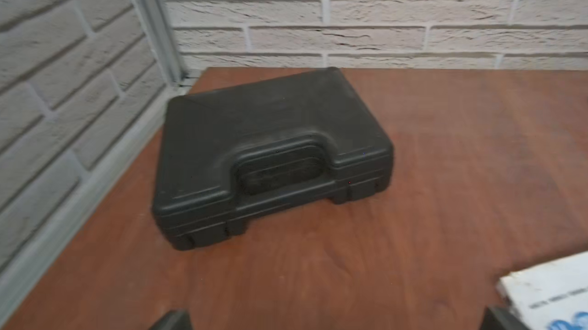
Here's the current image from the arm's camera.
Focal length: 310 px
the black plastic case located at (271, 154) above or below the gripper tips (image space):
above
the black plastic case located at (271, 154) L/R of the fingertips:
left
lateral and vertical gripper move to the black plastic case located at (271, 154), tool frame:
left by 3 inches and down by 3 inches
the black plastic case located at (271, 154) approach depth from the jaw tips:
8 inches
